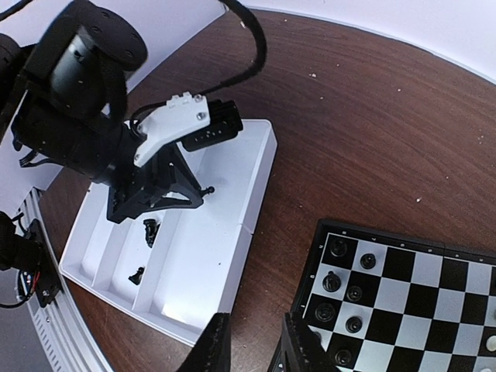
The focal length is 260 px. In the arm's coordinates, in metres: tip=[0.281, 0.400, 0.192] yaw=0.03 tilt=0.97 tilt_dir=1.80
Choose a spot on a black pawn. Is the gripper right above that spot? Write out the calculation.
Black pawn: at (331, 283)
Going straight down, the gripper lands at: (306, 322)
Gap right in the picture: about 0.028 m
Gap up in the picture: about 0.036 m
Picture right, in the arm's axes = (cos(yaw), sin(yaw)) = (cos(0.03), sin(0.03)) = (1.000, 0.030)
Picture up, in the arm's axes = (-sin(yaw), cos(yaw)) = (-0.030, 1.000)
Move = gap right * picture right + gap up * picture up = 0.028 * (1.000, 0.030) + 0.036 * (-0.030, 1.000) = (0.027, 0.037) m
Goal = tip + move = (0.281, 0.400) + (0.027, 0.037) = (0.308, 0.437) m
Length of the move = sqrt(0.027^2 + 0.037^2) = 0.046 m
Lined up (within 0.02 m)? 0.046 >= 0.02, so no
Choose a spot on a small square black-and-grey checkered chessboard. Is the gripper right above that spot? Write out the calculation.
Small square black-and-grey checkered chessboard: at (424, 308)
Going straight down, the gripper lands at: (306, 322)
Gap right in the picture: about 0.119 m
Gap up in the picture: about -0.005 m, after correcting for the viewing angle (in raw pixels, the point is above the landing spot)
Picture right, in the arm's axes = (cos(yaw), sin(yaw)) = (cos(0.03), sin(0.03)) = (1.000, 0.030)
Picture up, in the arm's axes = (-sin(yaw), cos(yaw)) = (-0.030, 1.000)
Move = gap right * picture right + gap up * picture up = 0.119 * (1.000, 0.030) + (-0.005) * (-0.030, 1.000) = (0.119, -0.001) m
Goal = tip + move = (0.281, 0.400) + (0.119, -0.001) = (0.400, 0.399) m
Length of the move = sqrt(0.119^2 + (-0.001)^2) = 0.119 m
Lined up (within 0.02 m)? 0.119 >= 0.02, so no
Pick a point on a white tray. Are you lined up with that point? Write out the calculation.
White tray: at (194, 265)
Going straight down, the gripper lands at: (306, 322)
Gap right in the picture: about -0.127 m
Gap up in the picture: about 0.070 m
Picture right, in the arm's axes = (cos(yaw), sin(yaw)) = (cos(0.03), sin(0.03)) = (1.000, 0.030)
Picture up, in the arm's axes = (-sin(yaw), cos(yaw)) = (-0.030, 1.000)
Move = gap right * picture right + gap up * picture up = -0.127 * (1.000, 0.030) + 0.070 * (-0.030, 1.000) = (-0.129, 0.066) m
Goal = tip + move = (0.281, 0.400) + (-0.129, 0.066) = (0.152, 0.466) m
Length of the move = sqrt((-0.129)^2 + 0.066^2) = 0.145 m
Lined up (within 0.02 m)? 0.145 >= 0.02, so no
